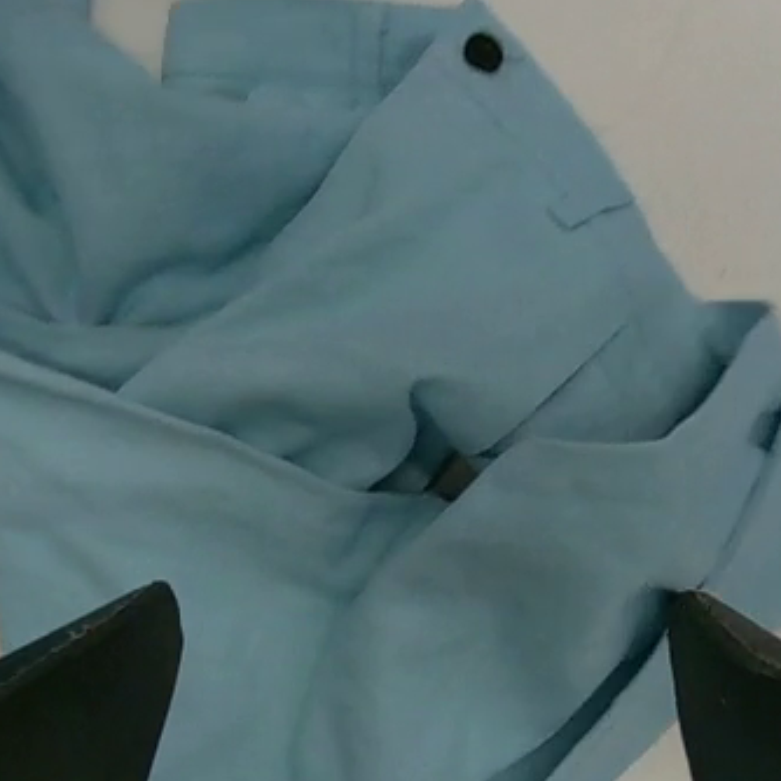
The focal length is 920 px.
find the forward offset of the dark button near x=485, y=52 from the fingertips along the gripper's pointing direction
Use m.
Close to 0.320 m.
For the next grasp on the dark button near x=485, y=52, shift left or shift right?
Right, as far as I can tell.
